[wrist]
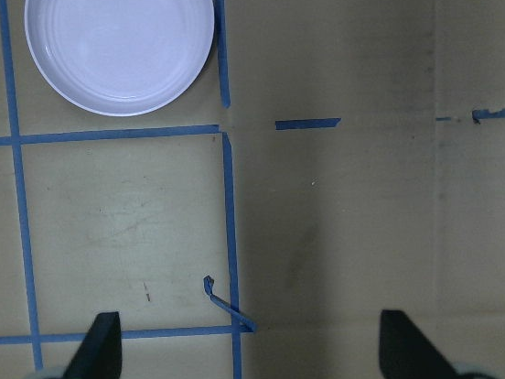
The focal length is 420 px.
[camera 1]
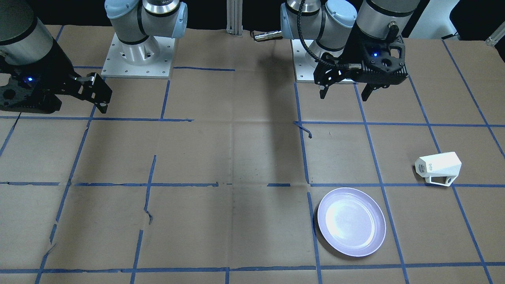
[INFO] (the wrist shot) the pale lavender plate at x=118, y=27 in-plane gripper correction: Left 0.12 meters, up 0.17 meters
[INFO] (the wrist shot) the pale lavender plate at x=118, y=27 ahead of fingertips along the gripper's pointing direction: 0.32 meters
